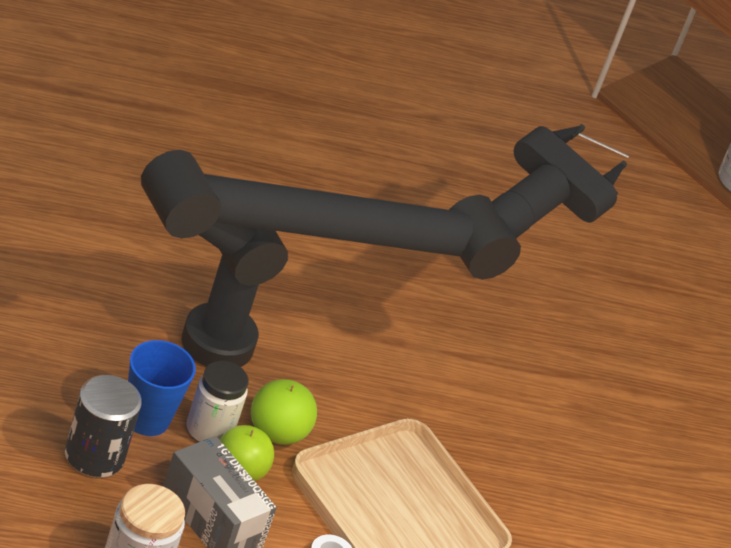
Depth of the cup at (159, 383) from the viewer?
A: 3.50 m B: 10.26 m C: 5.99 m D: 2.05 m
A
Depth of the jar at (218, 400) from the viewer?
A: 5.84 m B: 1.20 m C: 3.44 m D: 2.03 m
C
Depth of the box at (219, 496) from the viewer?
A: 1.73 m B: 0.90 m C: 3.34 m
C
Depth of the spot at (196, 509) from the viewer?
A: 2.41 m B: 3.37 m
B
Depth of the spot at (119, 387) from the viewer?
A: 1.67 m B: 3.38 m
B
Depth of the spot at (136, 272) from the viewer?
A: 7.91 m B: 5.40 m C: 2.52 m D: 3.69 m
D
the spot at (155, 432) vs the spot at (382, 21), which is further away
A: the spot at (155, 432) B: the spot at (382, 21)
B
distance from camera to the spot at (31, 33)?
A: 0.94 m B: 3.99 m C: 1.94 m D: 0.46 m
B
